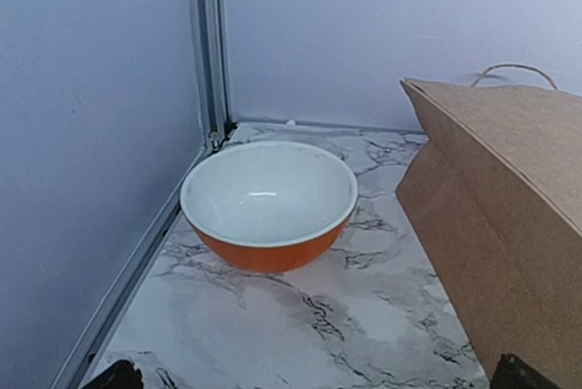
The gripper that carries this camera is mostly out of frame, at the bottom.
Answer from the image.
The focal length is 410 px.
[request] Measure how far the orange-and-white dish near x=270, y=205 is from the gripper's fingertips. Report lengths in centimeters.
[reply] 22.4 centimeters
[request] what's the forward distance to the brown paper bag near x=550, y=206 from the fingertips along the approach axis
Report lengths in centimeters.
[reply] 7.0 centimeters
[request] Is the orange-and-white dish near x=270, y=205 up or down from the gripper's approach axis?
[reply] down
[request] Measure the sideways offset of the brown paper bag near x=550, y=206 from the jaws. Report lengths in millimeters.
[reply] 98 millimeters right
